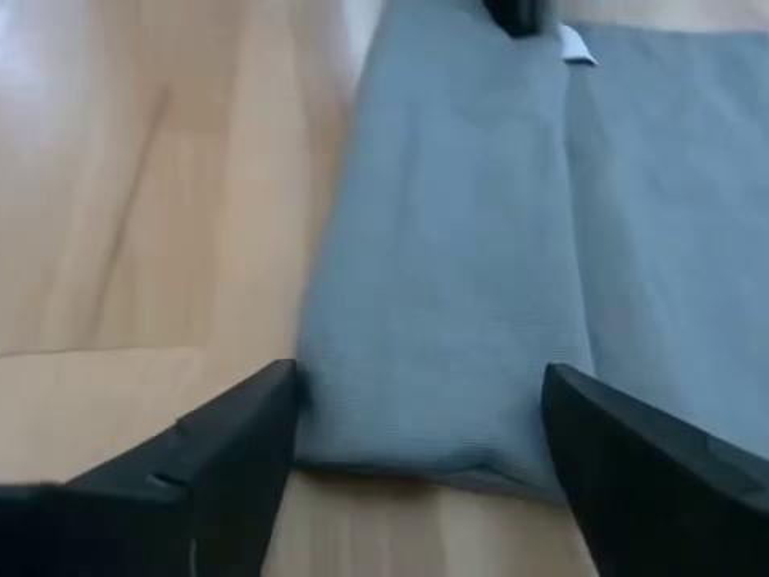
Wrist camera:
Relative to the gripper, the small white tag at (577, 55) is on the right.
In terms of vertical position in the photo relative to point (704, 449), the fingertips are further up.
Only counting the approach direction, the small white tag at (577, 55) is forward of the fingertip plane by 132 millimeters.
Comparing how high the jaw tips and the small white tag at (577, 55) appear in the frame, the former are lower.
